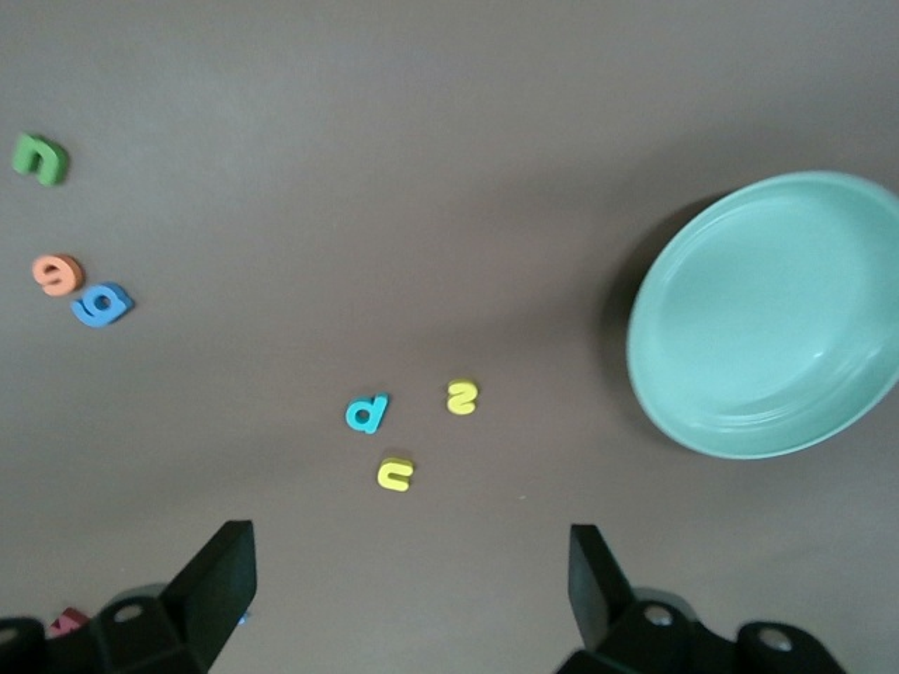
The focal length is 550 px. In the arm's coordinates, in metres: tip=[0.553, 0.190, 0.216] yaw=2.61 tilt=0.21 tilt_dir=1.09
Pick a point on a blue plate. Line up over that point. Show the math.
Blue plate: pixel (763, 336)
Spot straight below the gripper: (429, 321)
Error right in the image ≈ 0.233 m
Error up in the image ≈ -0.014 m
Image right, in the arm's axes = (cos(yaw), sin(yaw)) = (cos(2.61), sin(2.61)) = (-0.862, 0.507)
Image up, in the arm's axes = (-sin(yaw), cos(yaw)) = (-0.507, -0.862)
Move = error right × image right + error up × image up = 0.233 × (-0.862, 0.507) + (-0.014) × (-0.507, -0.862) = (-0.194, 0.130) m
Target = tip + move = (0.553, 0.190) + (-0.194, 0.130) = (0.359, 0.320) m
Distance to move = √((-0.194)² + 0.130²) = 0.234 m
Lined up before the move (within 0.02 m)? 0.234 ≥ 0.02, so no
